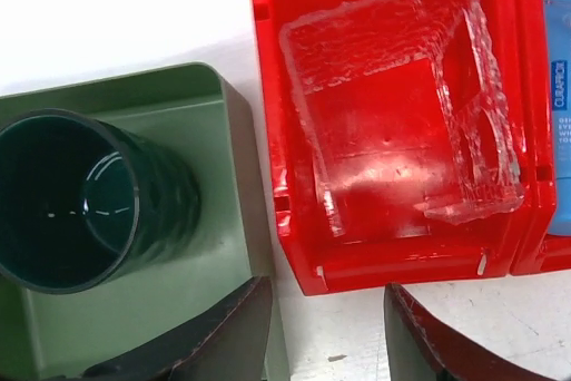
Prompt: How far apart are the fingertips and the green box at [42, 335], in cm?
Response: 26.2 centimeters.

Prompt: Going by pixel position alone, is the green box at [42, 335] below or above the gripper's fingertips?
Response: Below.

